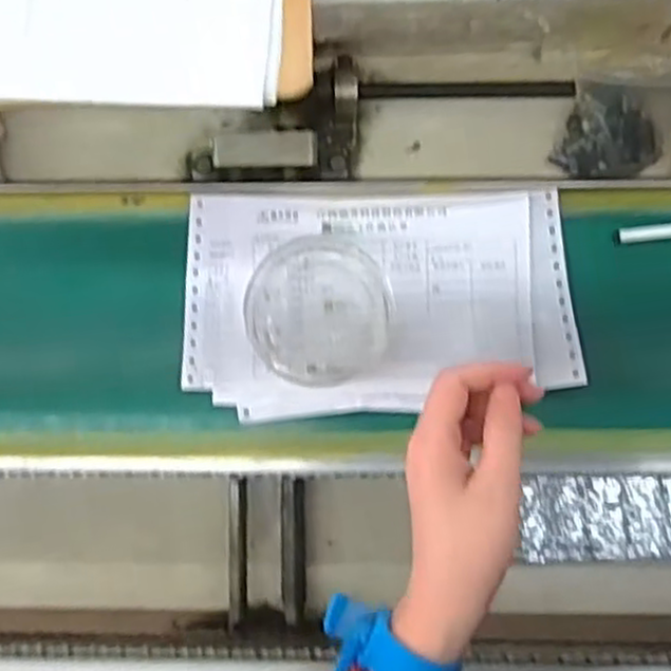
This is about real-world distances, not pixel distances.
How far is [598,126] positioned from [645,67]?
5.6 centimetres

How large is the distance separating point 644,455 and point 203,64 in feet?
1.315

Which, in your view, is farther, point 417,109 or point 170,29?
point 417,109

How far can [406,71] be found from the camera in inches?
26.24

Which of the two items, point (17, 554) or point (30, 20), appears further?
point (17, 554)

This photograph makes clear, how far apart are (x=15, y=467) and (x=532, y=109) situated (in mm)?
502

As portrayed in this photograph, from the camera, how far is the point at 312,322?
55.4 cm

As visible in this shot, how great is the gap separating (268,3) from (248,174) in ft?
0.685

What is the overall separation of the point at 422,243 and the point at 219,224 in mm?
144

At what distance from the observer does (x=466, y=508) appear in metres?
0.369

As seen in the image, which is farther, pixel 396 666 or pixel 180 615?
pixel 180 615

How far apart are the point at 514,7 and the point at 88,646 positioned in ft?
1.833

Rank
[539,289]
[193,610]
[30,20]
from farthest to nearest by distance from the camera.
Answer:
1. [193,610]
2. [539,289]
3. [30,20]

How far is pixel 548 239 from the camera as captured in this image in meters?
0.550

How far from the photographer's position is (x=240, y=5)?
451 millimetres

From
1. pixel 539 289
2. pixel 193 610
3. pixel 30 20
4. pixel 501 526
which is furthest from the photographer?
pixel 193 610

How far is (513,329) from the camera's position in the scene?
0.551m

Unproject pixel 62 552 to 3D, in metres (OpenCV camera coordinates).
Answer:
(-0.232, 0.182, 0.673)

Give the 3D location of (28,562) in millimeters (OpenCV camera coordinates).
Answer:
(-261, 191, 672)

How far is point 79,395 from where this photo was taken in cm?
55.2

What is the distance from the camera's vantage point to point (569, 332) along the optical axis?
55.1 centimetres

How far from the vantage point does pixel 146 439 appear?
55.9 centimetres

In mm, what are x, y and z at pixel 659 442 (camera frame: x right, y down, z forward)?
(228, 73, 568)
